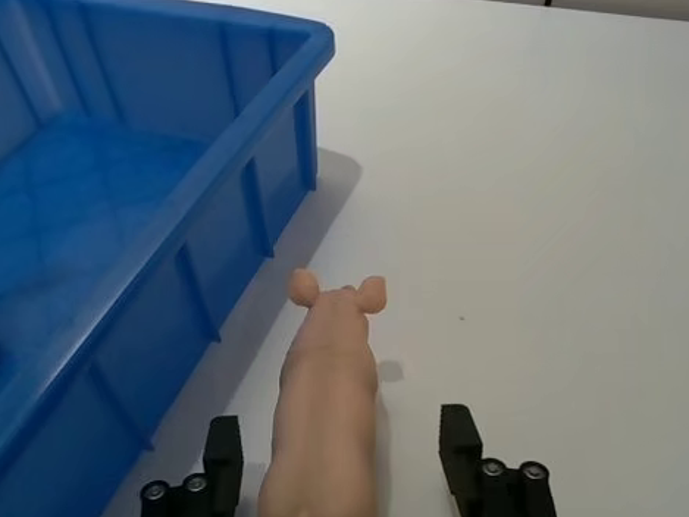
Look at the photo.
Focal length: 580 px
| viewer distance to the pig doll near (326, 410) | 5.9 in. |
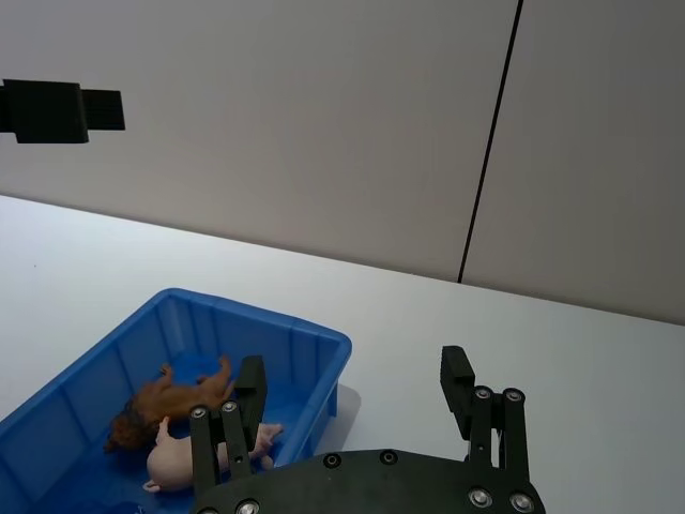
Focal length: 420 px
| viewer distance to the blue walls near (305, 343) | 13.3 in. |
